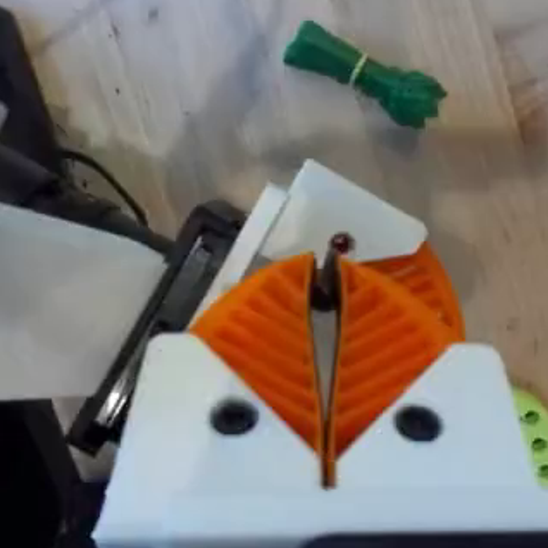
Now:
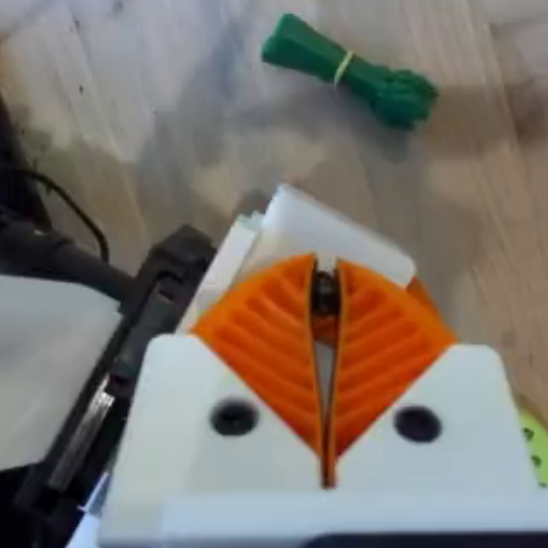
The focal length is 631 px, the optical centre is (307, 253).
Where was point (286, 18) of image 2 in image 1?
[307, 24]
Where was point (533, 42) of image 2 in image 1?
[533, 47]
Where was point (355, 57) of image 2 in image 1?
[369, 59]
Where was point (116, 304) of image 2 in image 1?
[161, 257]
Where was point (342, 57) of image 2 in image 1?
[357, 59]
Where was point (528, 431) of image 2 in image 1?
[532, 415]
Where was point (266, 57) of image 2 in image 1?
[287, 61]
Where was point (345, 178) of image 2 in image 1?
[360, 172]
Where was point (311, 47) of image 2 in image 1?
[329, 49]
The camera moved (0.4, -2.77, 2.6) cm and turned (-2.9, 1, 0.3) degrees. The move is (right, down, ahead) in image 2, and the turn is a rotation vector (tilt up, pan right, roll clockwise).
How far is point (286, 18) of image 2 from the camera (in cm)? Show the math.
In image 1: (307, 24)
Lens distortion: small
Corrected for the turn = (307, 24) rotated by (2.9, -1, -0.3) degrees = (295, -13)
Shift in y = -13 - 18 = -31 px
Pixels from centre = -13 - 253 = -266 px
Depth = (focal length × move down - pixels from centre × move ahead) / shift = (631 × (-2.77) - (-266) × 2.6) / (-31) = (-1747.87 - (-691.6)) / (-31) = -1056.27 / (-31) = 34.1 cm
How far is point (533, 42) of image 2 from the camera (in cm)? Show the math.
In image 1: (533, 47)
Lens distortion: small
Corrected for the turn = (533, 47) rotated by (2.9, -1, -0.3) degrees = (523, 11)
Shift in y = 11 - 42 = -31 px
Pixels from centre = 11 - 253 = -242 px
Depth = (focal length × move down - pixels from centre × move ahead) / shift = (631 × (-2.77) - (-242) × 2.6) / (-31) = (-1747.87 - (-629.2)) / (-31) = -1118.67 / (-31) = 36.1 cm
